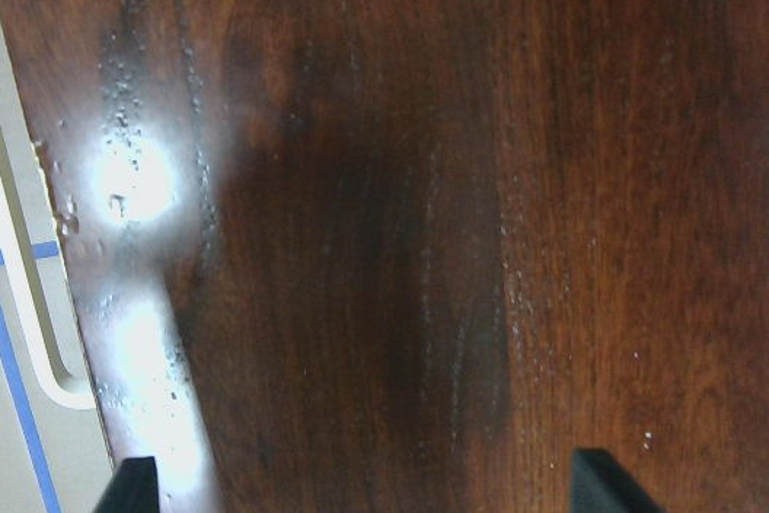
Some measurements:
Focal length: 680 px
Query: Please find the distance between the white curved handle and the gripper's fingertips. Answer in cm.
Result: 17.1cm
